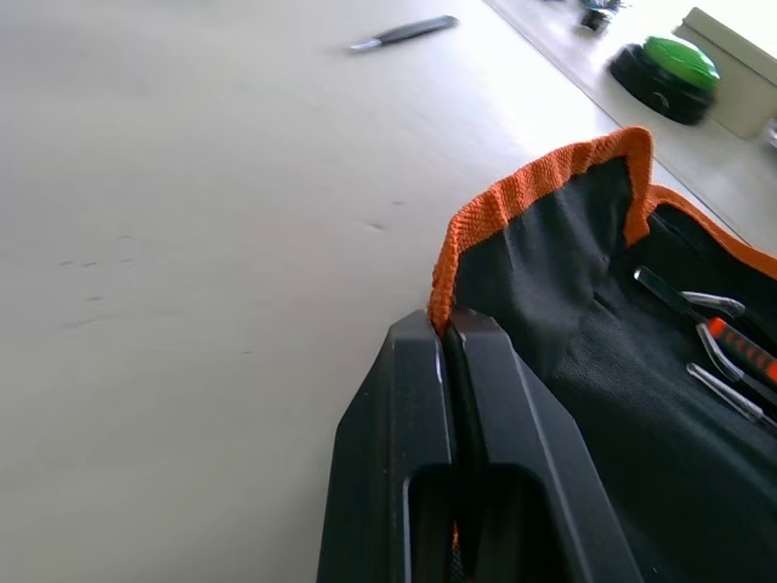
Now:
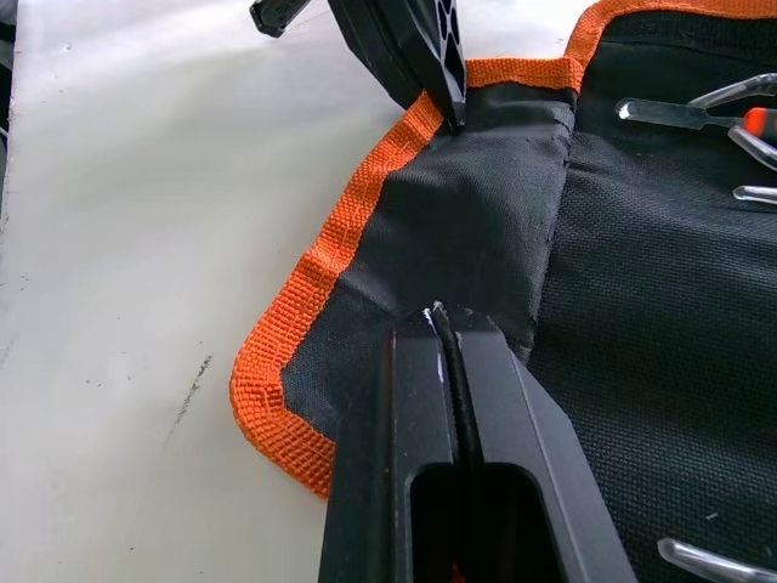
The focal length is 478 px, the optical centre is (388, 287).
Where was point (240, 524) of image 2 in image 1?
out of view
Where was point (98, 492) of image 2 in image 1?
out of view
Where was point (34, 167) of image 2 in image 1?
out of view
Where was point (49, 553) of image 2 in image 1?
out of view
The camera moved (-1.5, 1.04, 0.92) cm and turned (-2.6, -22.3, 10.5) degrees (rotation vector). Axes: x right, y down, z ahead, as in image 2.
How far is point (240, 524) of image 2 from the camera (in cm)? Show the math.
Match in image 1: out of view, so can't triangulate
Depth ≈ 7.9 cm
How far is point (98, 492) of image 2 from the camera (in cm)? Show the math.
Match in image 1: out of view, so can't triangulate
Depth ≈ 8.5 cm
